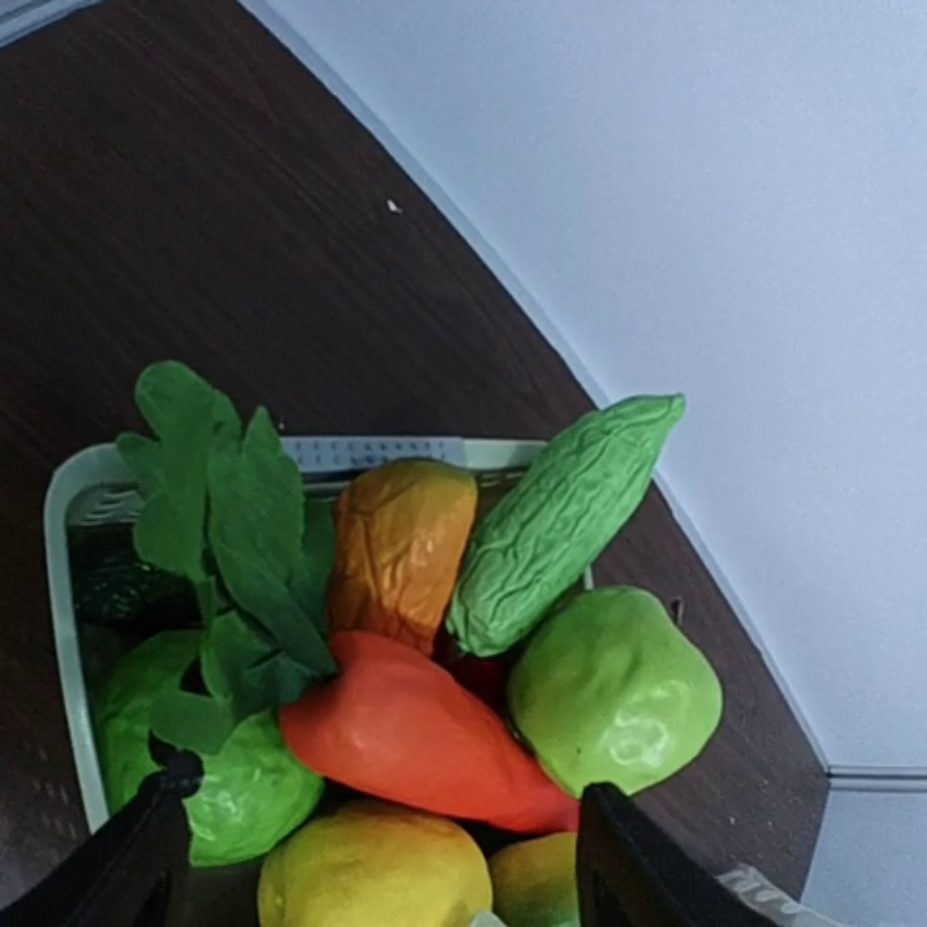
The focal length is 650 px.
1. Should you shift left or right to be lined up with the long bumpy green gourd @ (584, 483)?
right
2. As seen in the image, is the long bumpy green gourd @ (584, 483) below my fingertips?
no
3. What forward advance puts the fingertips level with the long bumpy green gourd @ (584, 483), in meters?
about 0.14m
